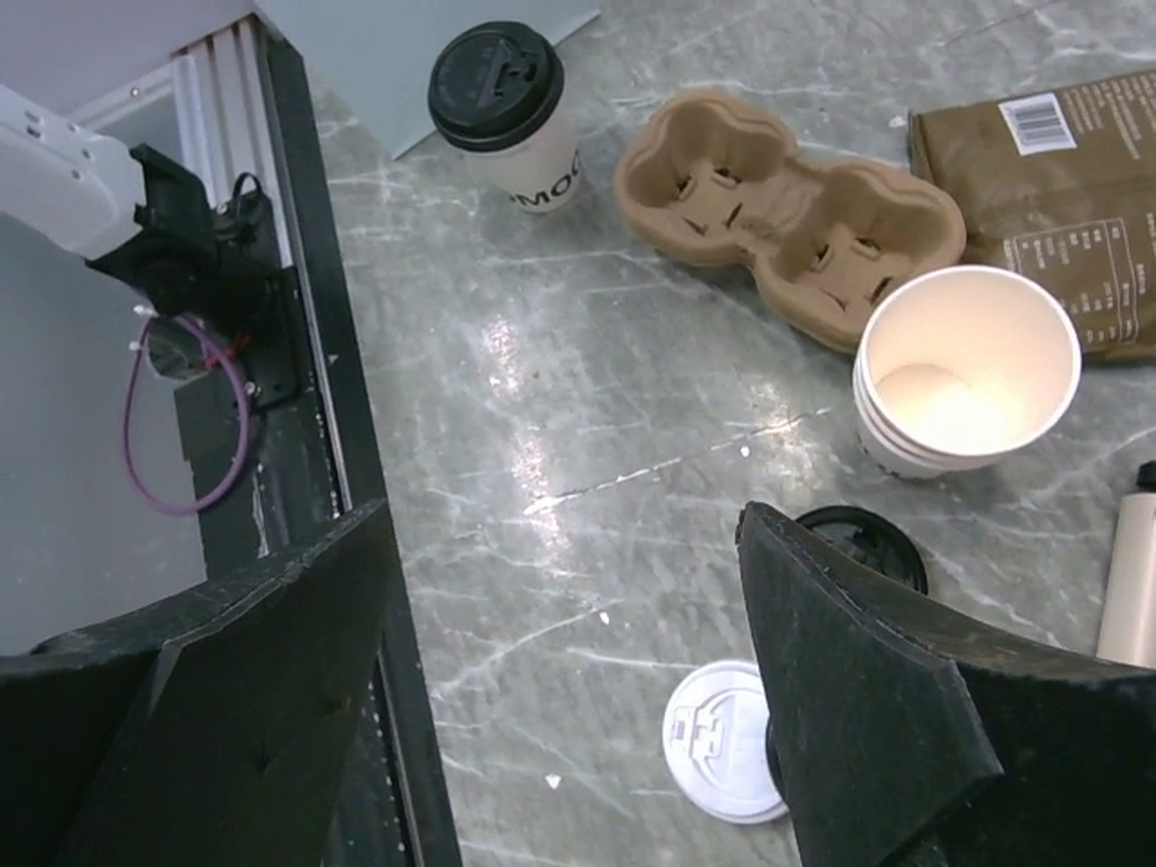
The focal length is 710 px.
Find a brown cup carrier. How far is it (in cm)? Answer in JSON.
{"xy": [716, 185], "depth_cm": 49.2}
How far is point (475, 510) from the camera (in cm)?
50.6
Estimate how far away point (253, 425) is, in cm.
56.3
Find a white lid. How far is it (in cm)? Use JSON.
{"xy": [716, 717], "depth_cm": 41.4}
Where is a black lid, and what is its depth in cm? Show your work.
Location: (495, 80)
Edge pixels: (445, 135), (543, 37)
Size in pixels = sqrt((543 - 445)^2 + (135 - 37)^2) = 139 px
True size ≈ 8.6 cm
Depth = focal length * true size / size in pixels = 710 * 8.6 / 139 = 43.9 cm
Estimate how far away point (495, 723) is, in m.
0.47
